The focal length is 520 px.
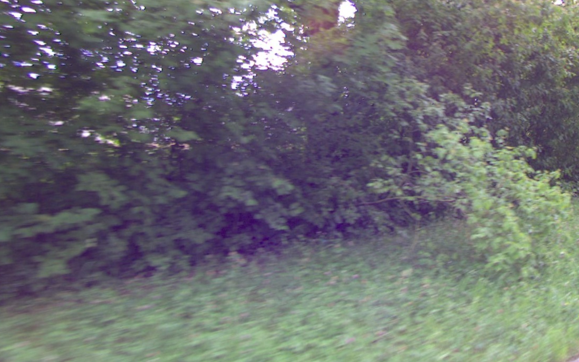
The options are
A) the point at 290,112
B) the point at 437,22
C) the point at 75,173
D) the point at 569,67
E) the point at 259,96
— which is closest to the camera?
the point at 75,173

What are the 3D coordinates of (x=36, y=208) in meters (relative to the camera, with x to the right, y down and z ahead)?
(-2.27, 0.23, 4.88)

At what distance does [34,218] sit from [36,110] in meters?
0.93

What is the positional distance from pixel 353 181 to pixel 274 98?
61.5 inches

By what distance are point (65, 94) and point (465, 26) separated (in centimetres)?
479

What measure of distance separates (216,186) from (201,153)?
344 millimetres

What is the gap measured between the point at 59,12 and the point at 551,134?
911 cm

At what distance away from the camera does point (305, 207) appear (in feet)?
19.7

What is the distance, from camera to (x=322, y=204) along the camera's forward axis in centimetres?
606

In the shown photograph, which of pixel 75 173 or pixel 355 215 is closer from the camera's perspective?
pixel 75 173

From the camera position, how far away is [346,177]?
6762 millimetres

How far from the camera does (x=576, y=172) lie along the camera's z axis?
1141 centimetres

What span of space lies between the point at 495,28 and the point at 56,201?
19.4 feet

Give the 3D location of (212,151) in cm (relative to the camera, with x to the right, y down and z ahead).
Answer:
(-78, -30, 543)

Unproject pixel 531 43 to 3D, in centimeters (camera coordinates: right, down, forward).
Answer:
(364, -198, 756)

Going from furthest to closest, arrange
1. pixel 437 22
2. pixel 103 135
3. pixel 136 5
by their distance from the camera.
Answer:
pixel 437 22 → pixel 103 135 → pixel 136 5

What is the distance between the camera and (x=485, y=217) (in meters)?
7.54

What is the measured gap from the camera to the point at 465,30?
7431 millimetres

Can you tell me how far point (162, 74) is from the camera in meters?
4.22

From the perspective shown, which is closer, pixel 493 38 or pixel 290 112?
pixel 290 112

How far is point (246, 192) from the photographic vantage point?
5044 mm

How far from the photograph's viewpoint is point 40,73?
454 centimetres

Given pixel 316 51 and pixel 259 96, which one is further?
pixel 259 96
